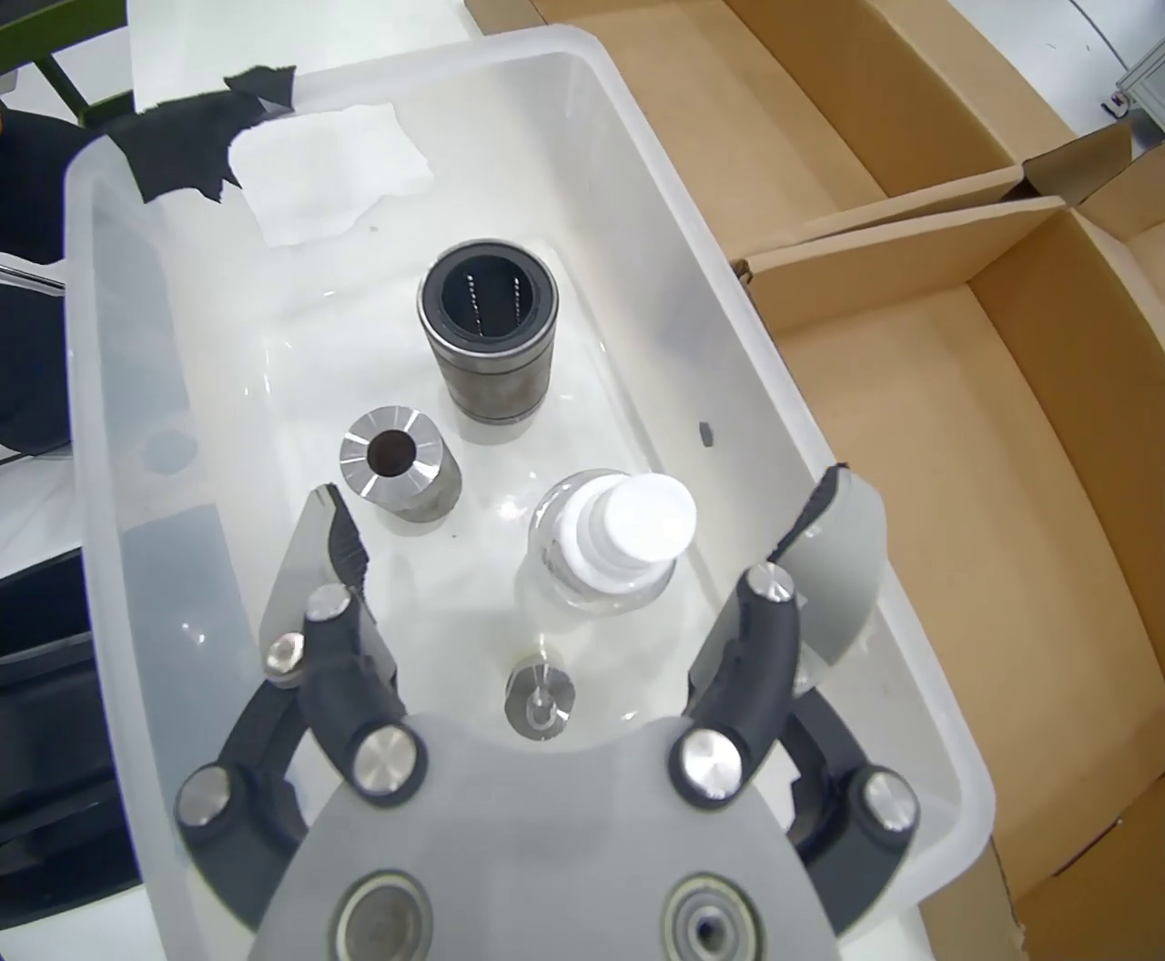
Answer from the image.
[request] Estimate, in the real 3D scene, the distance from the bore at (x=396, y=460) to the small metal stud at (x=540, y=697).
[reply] 0.102 m
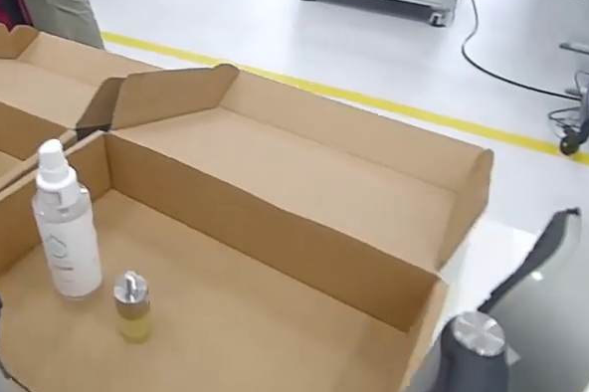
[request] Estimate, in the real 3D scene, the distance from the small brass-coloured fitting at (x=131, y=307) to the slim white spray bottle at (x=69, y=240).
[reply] 0.066 m
